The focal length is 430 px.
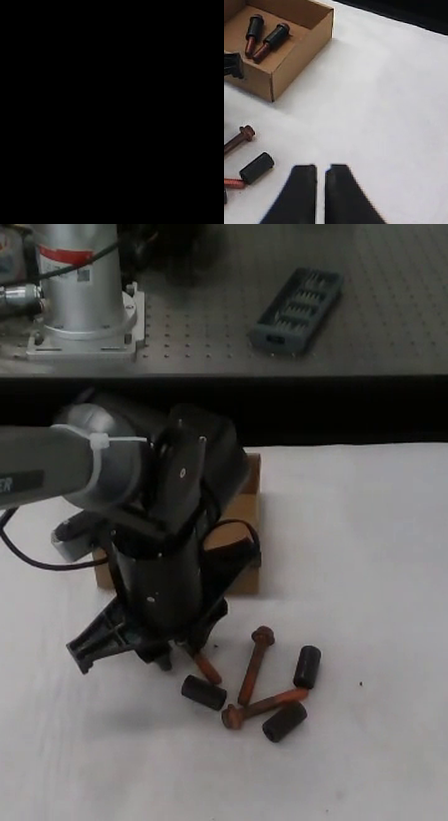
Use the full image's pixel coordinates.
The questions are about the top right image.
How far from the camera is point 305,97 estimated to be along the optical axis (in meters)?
0.53

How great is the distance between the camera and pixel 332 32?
1.964ft

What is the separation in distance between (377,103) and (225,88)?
0.19 meters

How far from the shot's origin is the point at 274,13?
61.9 cm

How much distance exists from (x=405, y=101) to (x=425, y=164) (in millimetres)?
88

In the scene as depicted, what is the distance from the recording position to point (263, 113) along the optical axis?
0.51m

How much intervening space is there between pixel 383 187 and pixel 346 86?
142mm

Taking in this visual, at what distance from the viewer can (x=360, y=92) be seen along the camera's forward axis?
1.755 feet

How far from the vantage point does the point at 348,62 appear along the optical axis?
566 millimetres

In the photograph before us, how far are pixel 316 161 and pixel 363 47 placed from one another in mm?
191

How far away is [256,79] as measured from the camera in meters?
0.50

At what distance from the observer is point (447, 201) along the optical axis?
45.1 cm

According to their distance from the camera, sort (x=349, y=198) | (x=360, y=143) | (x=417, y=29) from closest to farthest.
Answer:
1. (x=349, y=198)
2. (x=360, y=143)
3. (x=417, y=29)

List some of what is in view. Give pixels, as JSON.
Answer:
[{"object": "cardboard box", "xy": [301, 37]}]

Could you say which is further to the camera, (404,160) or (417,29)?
(417,29)

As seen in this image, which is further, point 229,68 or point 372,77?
point 372,77

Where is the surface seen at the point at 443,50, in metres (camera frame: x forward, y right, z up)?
(0.588, 0.145, 0.083)

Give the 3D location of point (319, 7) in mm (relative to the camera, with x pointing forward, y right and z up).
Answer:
(578, -21, 141)
